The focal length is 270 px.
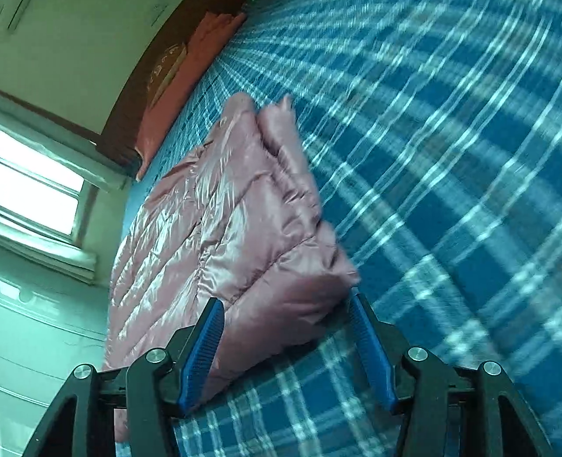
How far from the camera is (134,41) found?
1.184m

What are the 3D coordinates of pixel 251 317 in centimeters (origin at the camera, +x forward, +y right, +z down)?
(12.1, -1.4, 4.2)

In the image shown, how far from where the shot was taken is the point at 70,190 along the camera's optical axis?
1683mm

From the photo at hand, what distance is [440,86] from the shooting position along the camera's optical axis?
0.117 m

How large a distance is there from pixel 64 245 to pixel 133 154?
111.3cm

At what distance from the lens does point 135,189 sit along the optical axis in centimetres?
128.4

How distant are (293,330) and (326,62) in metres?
0.237

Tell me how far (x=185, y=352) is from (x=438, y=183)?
122 mm

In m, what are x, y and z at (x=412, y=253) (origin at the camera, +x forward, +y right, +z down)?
(0.106, 0.057, 0.011)

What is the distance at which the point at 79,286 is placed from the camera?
6.355 ft

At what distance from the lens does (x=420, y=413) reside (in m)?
0.047

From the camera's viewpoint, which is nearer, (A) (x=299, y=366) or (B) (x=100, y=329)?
(A) (x=299, y=366)

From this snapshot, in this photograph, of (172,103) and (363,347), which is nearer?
(363,347)

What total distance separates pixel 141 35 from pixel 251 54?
135.5cm

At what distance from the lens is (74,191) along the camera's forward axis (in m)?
1.701

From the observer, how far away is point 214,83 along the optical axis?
0.657 meters

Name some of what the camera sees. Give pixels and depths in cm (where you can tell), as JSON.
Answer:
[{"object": "window", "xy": [26, 177]}, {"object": "bedspread", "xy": [480, 161], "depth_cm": 9.0}, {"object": "pillow", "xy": [187, 72], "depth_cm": 104.6}]

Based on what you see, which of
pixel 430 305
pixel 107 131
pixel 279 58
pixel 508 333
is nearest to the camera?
pixel 508 333
